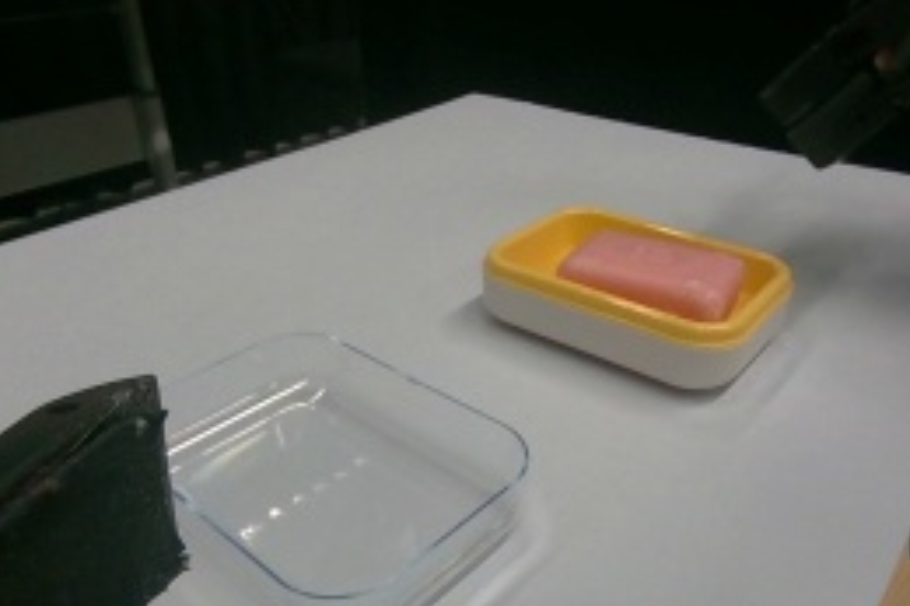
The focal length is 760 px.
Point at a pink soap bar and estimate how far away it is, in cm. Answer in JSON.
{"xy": [666, 274], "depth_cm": 33.4}
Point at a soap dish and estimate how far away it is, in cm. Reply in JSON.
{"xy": [341, 471], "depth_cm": 28.7}
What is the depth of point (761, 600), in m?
0.236
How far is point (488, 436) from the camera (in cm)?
27.9
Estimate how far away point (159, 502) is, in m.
0.087
